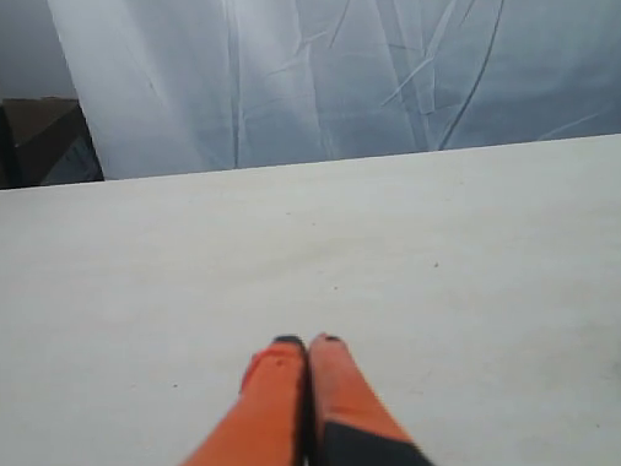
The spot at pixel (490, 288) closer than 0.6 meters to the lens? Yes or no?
yes

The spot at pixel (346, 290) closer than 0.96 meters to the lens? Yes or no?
yes

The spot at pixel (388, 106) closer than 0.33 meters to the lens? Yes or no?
no

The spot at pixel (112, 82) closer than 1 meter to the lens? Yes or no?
yes

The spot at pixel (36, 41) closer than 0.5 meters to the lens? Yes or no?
no

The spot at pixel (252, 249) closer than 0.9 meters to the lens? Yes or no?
yes

